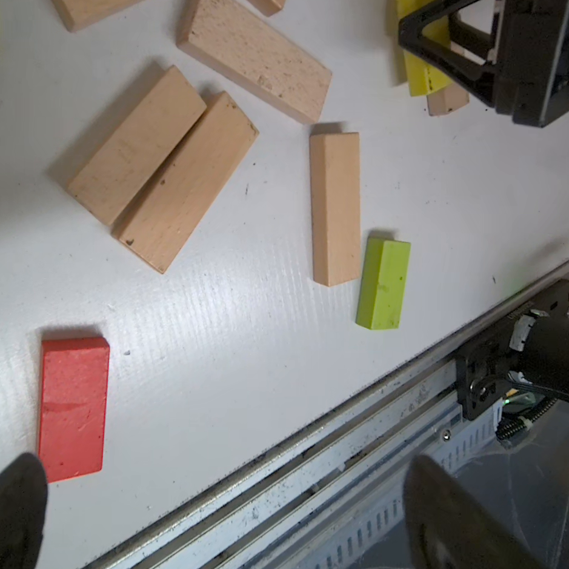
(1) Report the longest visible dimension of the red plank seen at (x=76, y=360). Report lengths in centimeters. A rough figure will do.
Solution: 6
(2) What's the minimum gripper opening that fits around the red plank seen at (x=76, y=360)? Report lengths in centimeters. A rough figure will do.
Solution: 3
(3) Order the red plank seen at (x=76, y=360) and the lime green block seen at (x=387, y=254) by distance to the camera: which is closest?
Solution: red plank
